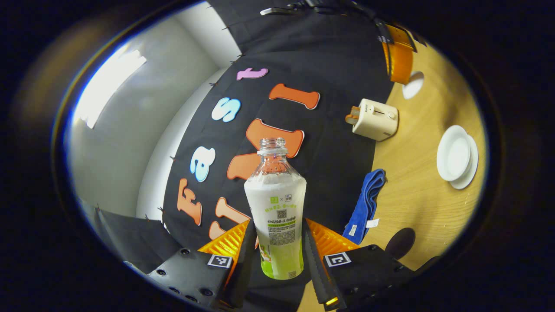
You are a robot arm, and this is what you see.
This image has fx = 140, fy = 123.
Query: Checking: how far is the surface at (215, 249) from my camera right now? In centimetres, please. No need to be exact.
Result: approximately 7 cm
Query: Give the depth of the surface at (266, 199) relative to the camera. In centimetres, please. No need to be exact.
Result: approximately 10 cm
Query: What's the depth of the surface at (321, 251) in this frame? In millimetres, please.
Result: approximately 76 mm
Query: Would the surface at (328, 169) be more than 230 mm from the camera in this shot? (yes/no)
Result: yes
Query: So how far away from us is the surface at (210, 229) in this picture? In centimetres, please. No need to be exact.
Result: approximately 58 cm
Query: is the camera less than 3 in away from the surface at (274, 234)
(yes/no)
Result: no
